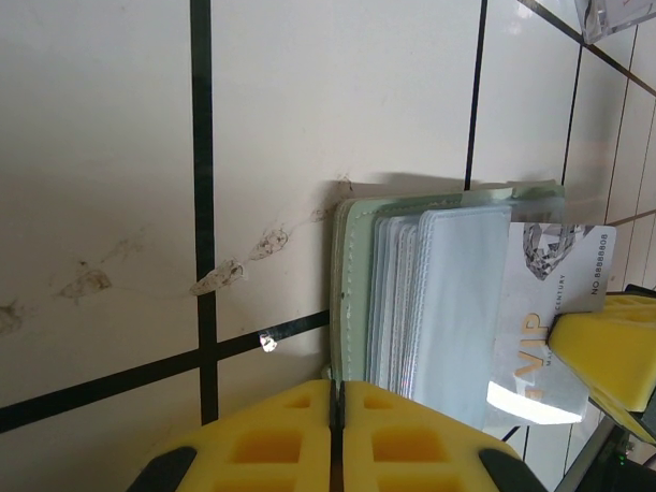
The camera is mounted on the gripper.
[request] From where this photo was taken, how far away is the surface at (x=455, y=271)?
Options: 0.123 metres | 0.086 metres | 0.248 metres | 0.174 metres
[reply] 0.123 metres
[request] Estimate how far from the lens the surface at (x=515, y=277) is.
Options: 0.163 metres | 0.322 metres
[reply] 0.163 metres
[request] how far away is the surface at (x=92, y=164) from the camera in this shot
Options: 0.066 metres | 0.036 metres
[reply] 0.066 metres
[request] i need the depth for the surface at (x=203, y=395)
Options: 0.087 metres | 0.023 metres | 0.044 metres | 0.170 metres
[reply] 0.087 metres
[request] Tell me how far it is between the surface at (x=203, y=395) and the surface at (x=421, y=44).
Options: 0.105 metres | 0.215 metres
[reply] 0.105 metres
